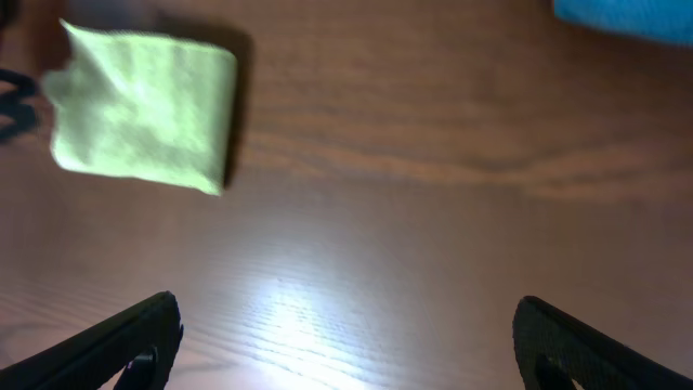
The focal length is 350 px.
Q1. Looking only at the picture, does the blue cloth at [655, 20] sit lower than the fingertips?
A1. No

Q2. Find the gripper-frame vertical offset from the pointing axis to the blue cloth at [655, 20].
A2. Up by 79 millimeters

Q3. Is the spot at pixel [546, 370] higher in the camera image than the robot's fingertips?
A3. No

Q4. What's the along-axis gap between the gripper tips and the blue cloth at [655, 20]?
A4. ~169 millimeters

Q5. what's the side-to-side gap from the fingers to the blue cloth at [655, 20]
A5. Right by 191 millimeters

